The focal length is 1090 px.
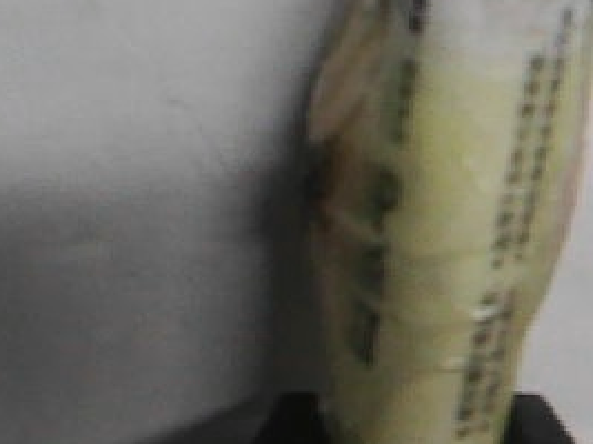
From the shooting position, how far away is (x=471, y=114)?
0.081 metres

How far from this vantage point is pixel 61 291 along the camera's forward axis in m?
0.121

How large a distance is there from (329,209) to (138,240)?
3.5 centimetres

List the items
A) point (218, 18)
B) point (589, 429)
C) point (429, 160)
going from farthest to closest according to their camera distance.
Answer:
point (589, 429) → point (218, 18) → point (429, 160)

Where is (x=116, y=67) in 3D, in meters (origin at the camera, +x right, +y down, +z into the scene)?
(-0.018, -0.016, 0.112)

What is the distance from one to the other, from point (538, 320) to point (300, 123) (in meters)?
0.038

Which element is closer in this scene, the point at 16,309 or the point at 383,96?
the point at 383,96

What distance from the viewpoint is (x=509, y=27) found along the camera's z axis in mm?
79

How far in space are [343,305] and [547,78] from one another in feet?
0.084

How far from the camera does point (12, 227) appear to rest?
0.389 ft

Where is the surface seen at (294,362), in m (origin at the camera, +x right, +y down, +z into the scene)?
(0.000, 0.016, 0.126)

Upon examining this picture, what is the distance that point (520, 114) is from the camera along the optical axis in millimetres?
81

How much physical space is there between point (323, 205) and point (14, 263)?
4.3cm

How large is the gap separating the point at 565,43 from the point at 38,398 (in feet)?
0.242

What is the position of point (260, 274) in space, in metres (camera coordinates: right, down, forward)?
(-0.004, 0.006, 0.121)

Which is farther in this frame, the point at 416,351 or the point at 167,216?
the point at 167,216

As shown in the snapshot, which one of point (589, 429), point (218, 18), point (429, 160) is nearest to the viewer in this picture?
point (429, 160)

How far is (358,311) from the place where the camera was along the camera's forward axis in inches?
3.57

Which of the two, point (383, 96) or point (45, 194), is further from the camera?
point (45, 194)

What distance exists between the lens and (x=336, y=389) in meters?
0.097

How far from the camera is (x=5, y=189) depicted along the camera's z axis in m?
0.117

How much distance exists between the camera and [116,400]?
127 mm
